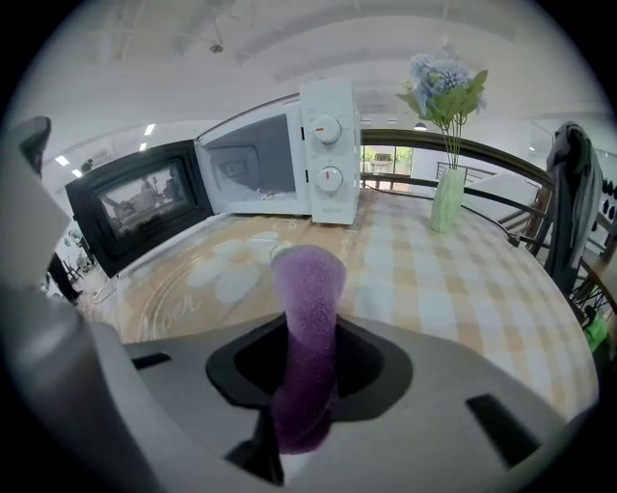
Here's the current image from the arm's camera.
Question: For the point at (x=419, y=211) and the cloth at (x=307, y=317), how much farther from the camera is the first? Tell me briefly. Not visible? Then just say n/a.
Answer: by 237 mm

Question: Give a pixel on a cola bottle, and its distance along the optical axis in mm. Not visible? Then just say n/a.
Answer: n/a

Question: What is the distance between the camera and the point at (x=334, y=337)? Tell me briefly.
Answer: Around 83 mm.

